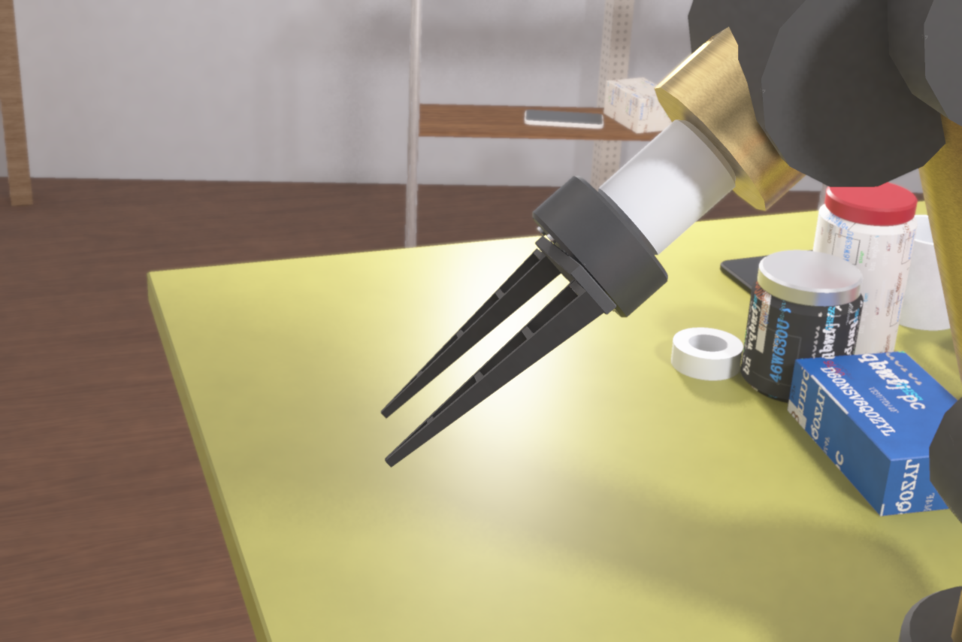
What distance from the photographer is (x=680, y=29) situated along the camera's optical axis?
400.6 centimetres

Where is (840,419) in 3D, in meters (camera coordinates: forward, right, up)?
(1.018, 0.253, -0.069)

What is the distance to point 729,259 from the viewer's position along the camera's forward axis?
4.404ft

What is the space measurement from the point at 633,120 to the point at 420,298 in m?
1.517

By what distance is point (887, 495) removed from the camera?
96.6cm

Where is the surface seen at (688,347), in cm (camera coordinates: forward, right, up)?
(114.8, 16.5, -2.1)

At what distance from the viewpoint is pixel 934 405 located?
3.361 ft

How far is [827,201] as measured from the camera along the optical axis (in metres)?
1.143

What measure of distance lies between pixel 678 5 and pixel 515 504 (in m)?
3.209

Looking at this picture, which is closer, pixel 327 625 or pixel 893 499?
pixel 327 625

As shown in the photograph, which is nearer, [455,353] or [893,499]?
[455,353]

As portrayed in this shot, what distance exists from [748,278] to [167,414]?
5.993 ft

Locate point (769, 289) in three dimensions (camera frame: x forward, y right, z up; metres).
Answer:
(1.088, 0.217, 0.024)

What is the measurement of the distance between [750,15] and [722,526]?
42.6 cm

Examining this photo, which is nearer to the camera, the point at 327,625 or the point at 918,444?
the point at 327,625

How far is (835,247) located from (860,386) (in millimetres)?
137

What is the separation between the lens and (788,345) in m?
1.086

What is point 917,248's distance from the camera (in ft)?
3.993

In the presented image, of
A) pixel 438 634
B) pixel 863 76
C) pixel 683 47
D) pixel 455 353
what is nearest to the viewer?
pixel 863 76

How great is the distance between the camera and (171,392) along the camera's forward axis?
9.769 ft

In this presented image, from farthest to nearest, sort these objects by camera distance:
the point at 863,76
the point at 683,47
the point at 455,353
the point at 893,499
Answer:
the point at 683,47, the point at 893,499, the point at 455,353, the point at 863,76

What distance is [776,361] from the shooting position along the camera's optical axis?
1097mm

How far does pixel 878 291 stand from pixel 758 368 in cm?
11.9
